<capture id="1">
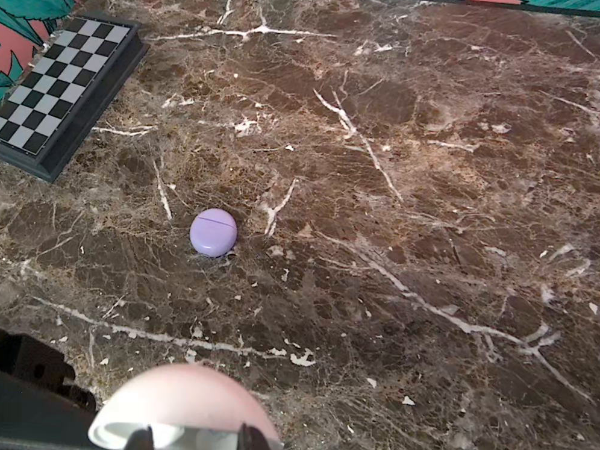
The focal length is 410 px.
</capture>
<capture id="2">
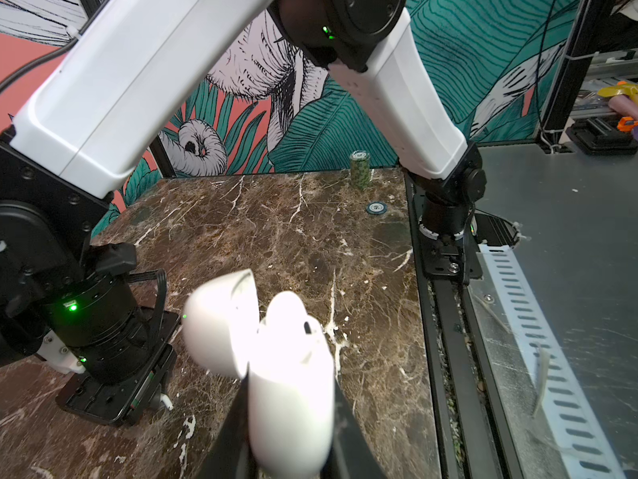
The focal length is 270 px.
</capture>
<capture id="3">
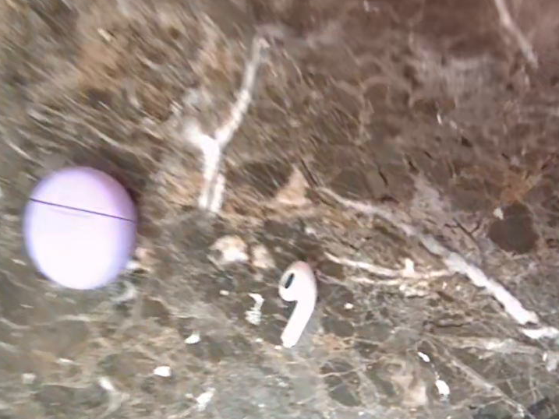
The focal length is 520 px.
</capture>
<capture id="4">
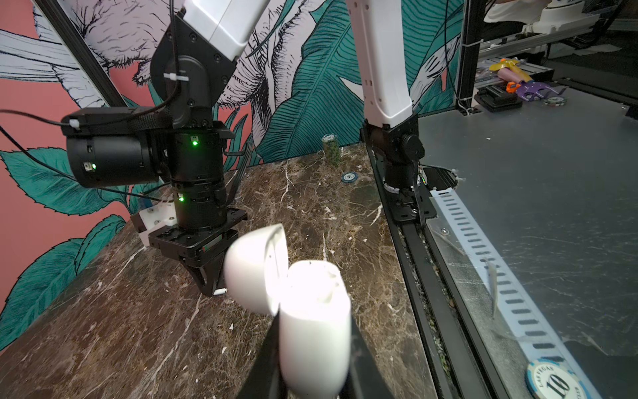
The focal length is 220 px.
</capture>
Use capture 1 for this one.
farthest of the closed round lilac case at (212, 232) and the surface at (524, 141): The surface at (524, 141)
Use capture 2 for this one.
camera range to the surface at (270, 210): 0.585m
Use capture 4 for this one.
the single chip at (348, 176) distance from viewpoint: 0.543m
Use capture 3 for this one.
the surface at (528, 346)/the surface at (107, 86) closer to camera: The surface at (528, 346)
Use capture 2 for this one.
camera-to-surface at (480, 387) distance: 0.305m
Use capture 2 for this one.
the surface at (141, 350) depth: 0.228m
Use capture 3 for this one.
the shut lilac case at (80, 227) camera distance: 0.220m
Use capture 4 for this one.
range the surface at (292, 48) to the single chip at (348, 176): 0.364m
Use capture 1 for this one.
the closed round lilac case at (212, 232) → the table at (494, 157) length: 0.289m
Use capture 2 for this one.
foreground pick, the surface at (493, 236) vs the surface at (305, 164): The surface at (493, 236)
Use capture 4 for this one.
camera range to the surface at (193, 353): 0.316m
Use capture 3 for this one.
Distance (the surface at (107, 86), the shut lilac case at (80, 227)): 0.066m
